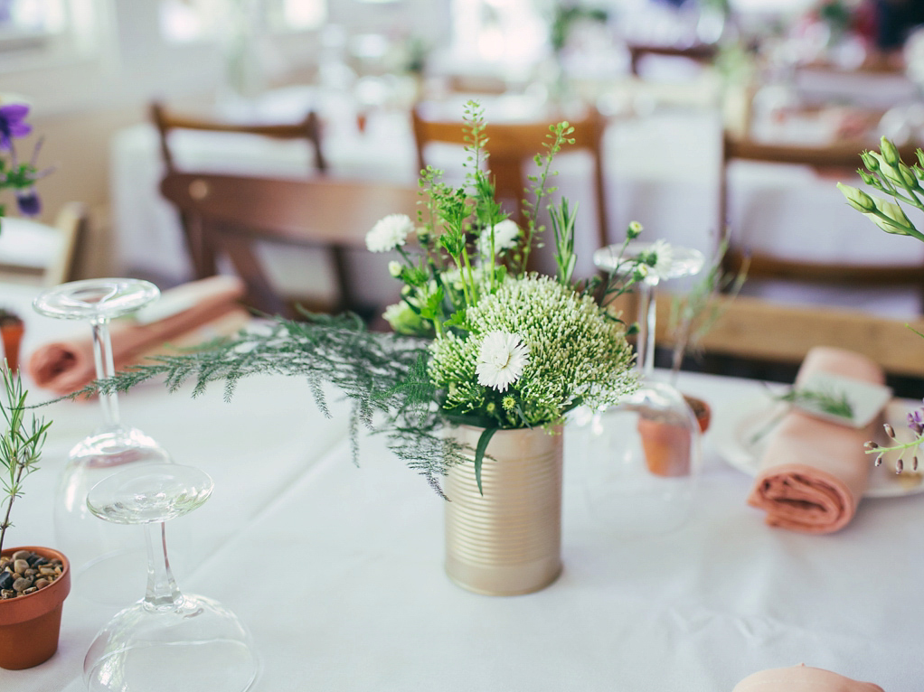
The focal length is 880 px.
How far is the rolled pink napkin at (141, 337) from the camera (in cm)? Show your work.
Endpoints: (32, 380), (244, 286)
Physical size ≈ 33.0 cm
Apparent size = sqrt((244 - 32)^2 + (380 - 286)^2) = 232 px
Depth = focal length * physical size / apparent size = 880 * 33.0 / 232 = 125.2 cm
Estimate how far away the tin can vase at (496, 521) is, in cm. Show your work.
Endpoints: (503, 430), (503, 596)
Physical size ≈ 14.8 cm
Apparent size = 596 - 430 = 166 px
Depth = focal length * physical size / apparent size = 880 * 14.8 / 166 = 78.5 cm
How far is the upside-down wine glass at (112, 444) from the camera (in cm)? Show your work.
Endpoints: (95, 279), (112, 603)
Physical size ≈ 30.0 cm
Apparent size = sqrt((112 - 95)^2 + (603 - 279)^2) = 324 px
Depth = focal length * physical size / apparent size = 880 * 30.0 / 324 = 81.5 cm
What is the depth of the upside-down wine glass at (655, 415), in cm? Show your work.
Endpoints: (644, 242), (641, 532)
Physical size ≈ 30.6 cm
Apparent size = sqrt((644 - 641)^2 + (532 - 242)^2) = 290 px
Depth = focal length * physical size / apparent size = 880 * 30.6 / 290 = 92.9 cm
